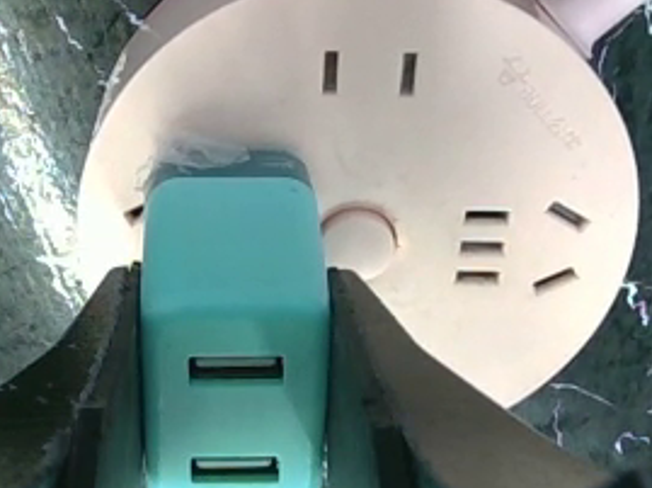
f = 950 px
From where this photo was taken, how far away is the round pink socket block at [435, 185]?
around 16.6 centimeters
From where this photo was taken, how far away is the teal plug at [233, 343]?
around 12.5 centimeters
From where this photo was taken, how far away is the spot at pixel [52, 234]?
around 20.0 centimeters
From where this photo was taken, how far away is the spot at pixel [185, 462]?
around 13.2 centimeters
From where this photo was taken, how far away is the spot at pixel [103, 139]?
around 15.9 centimeters
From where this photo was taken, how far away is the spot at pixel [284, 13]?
around 14.8 centimeters
